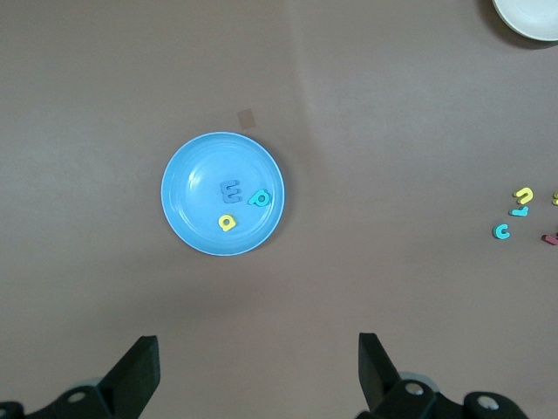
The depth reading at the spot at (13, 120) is 55.4 cm.
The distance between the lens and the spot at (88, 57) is 54.1 cm.
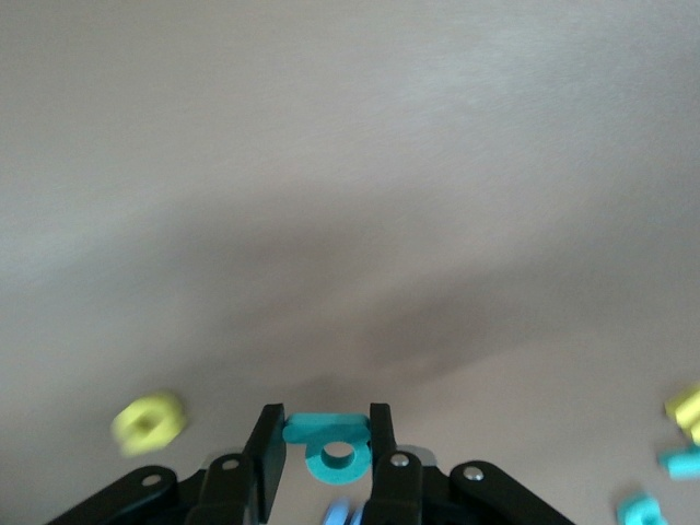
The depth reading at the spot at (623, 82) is 18.5 cm.
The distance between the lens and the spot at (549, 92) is 18.6 cm.
